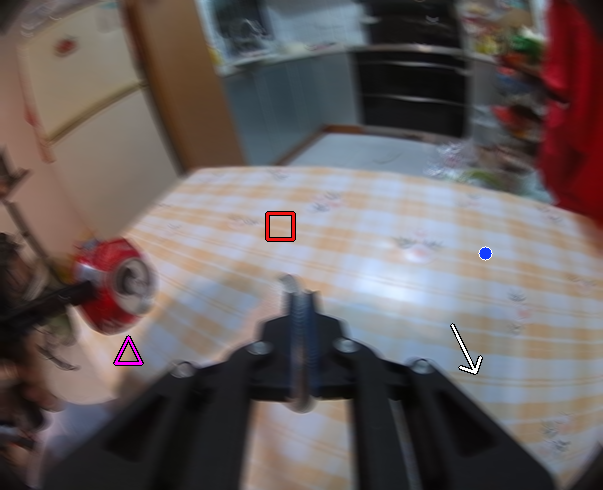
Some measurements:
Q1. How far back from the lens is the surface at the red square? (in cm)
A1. Close to 40.9 centimeters.

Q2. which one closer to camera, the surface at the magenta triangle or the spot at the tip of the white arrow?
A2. That's the spot at the tip of the white arrow.

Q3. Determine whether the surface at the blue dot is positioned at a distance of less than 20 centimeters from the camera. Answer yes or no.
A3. No.

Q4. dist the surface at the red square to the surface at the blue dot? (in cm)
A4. 33.5 centimeters

